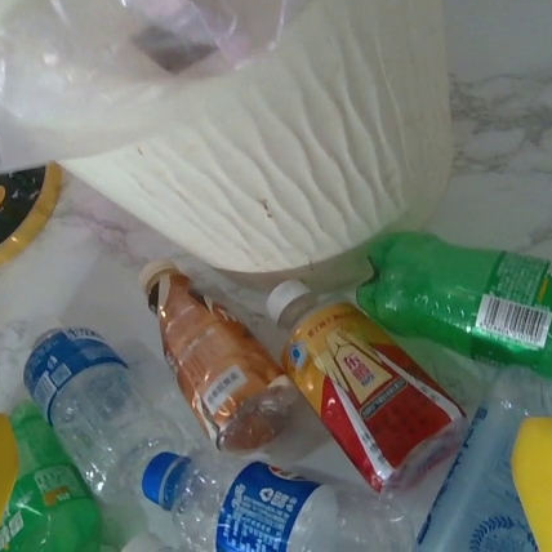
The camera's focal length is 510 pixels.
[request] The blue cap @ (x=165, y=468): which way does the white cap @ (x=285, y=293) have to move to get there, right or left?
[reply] left
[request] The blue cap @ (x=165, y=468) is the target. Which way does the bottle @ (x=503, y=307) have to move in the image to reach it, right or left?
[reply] left
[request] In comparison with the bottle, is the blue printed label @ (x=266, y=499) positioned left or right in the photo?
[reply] left
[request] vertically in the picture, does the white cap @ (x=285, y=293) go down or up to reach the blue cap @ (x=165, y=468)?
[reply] down
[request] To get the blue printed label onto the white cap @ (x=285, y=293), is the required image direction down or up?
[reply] up
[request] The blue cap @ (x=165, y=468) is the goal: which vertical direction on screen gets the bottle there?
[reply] down
